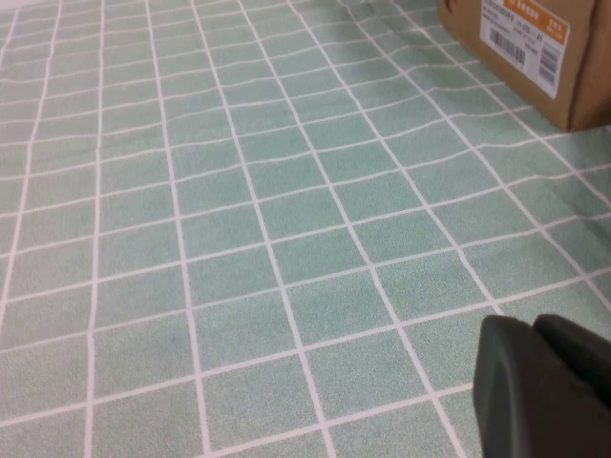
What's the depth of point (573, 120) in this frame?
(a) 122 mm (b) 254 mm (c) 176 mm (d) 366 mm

(d)

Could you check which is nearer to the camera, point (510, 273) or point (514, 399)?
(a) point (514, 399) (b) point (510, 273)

(a)

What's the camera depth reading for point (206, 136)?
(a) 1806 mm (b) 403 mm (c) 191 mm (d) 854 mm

(b)

